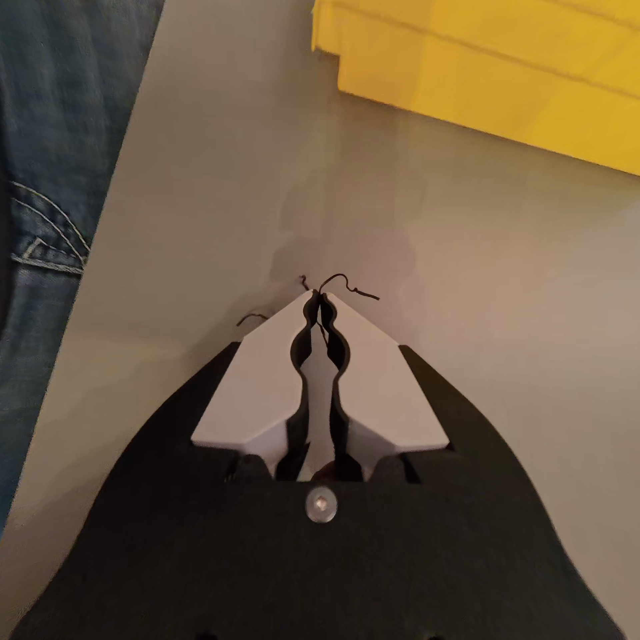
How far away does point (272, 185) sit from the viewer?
7.01 inches

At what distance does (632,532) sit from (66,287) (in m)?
0.415

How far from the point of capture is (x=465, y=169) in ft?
0.635

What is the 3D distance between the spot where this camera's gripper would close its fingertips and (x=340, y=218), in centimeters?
6.2

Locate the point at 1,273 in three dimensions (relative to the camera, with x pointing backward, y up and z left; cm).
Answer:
(-16.0, 2.8, 18.9)

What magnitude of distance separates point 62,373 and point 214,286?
0.098 m

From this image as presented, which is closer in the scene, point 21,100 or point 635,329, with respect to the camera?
point 21,100

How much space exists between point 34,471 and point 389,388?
0.201m

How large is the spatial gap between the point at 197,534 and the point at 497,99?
0.250 m

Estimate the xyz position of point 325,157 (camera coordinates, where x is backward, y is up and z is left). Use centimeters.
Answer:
(-18.4, 11.1, -0.4)

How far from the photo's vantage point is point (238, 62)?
0.601 feet

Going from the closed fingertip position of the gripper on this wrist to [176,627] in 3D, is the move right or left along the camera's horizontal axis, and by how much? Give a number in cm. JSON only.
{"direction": "left", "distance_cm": 2.0}

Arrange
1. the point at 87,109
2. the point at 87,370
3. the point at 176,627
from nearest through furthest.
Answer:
the point at 176,627 → the point at 87,370 → the point at 87,109

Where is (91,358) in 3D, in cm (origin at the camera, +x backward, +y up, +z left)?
(-15.6, -2.3, 13.3)

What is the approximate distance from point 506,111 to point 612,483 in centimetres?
25.9

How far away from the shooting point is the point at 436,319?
18.1cm

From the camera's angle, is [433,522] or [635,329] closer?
[433,522]

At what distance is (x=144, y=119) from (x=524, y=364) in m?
0.300

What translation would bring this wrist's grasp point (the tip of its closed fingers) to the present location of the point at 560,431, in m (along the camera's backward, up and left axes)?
(-0.030, -0.090, -0.163)

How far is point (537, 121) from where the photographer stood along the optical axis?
0.177 m

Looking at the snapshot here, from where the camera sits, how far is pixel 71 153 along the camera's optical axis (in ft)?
0.580

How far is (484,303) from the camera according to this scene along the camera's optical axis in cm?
18.6

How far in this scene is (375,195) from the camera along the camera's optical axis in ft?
0.606

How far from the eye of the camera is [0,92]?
161 millimetres

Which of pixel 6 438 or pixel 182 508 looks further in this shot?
pixel 6 438

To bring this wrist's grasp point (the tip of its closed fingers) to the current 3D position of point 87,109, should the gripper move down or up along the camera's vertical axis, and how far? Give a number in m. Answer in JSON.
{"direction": "up", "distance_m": 0.126}

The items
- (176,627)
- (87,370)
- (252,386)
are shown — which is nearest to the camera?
(176,627)
